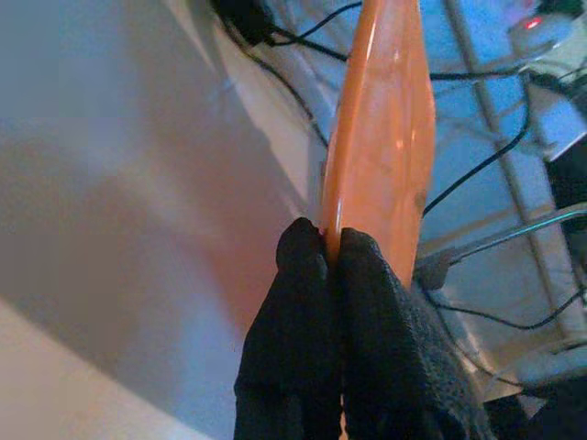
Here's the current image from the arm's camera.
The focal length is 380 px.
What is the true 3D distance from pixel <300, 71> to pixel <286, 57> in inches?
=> 0.9 inches.
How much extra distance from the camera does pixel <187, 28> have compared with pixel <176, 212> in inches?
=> 3.9 inches.
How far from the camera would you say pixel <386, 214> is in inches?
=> 7.1 inches.
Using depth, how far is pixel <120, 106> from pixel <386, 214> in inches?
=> 5.2 inches.
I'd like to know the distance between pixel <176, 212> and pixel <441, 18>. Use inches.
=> 15.3 inches.
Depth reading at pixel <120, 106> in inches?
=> 6.4 inches.
